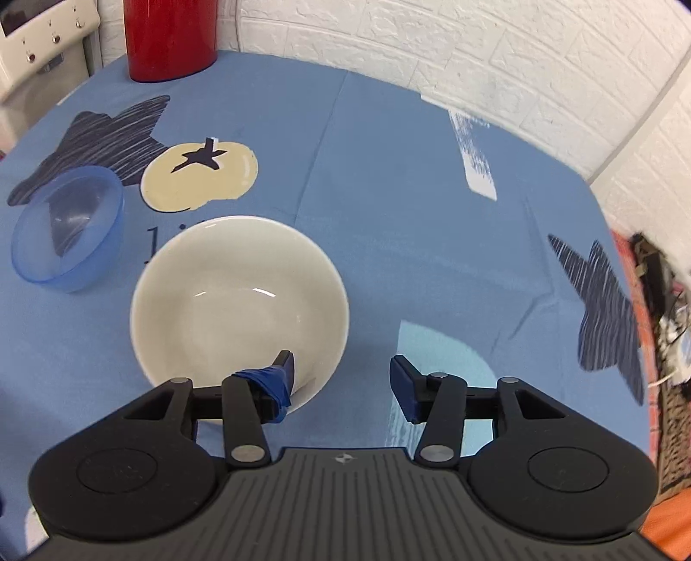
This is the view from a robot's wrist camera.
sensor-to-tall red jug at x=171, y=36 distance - 0.280 m.
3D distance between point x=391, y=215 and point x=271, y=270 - 0.149 m.
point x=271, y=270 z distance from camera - 0.160 m.
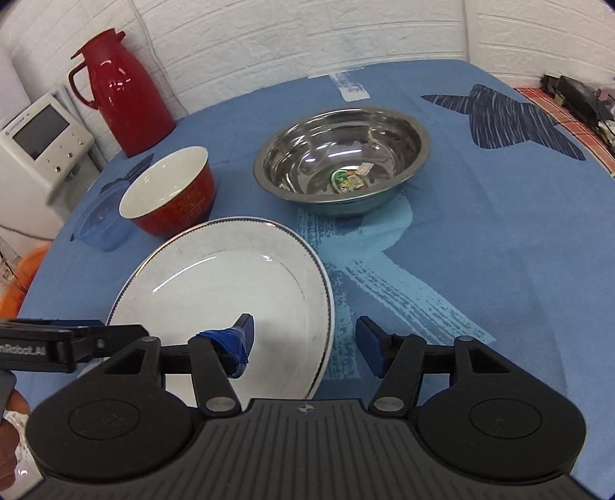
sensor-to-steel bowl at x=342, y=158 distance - 0.260 m.
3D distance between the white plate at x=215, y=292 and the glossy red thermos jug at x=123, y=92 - 0.537 m.
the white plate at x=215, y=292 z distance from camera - 0.181 m.
